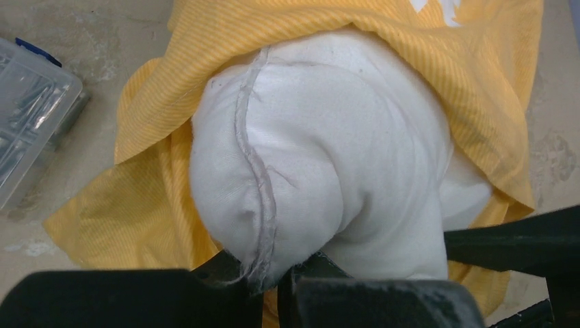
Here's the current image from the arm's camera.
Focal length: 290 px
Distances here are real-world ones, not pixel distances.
A straight line from the spot at (64, 180) to the spot at (96, 249) would be 92 millimetres long.
A straight line from the spot at (313, 14) to the spot at (59, 281) would be 114 millimetres long.
A straight line from the spot at (418, 128) to the spot at (372, 43) would be 43 millimetres long.
